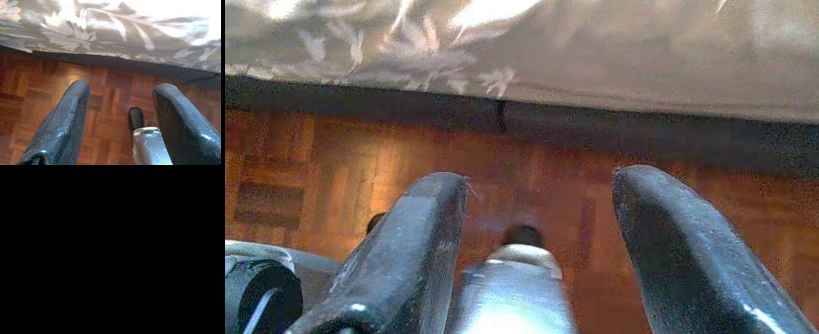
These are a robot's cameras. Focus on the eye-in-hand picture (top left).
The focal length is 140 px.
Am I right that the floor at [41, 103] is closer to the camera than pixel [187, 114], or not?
no

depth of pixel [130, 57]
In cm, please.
40.2 centimetres

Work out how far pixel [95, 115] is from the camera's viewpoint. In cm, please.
66.7 centimetres

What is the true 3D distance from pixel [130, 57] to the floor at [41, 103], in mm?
515 millimetres

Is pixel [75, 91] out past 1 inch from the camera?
yes

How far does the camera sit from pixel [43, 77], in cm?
68.5 centimetres

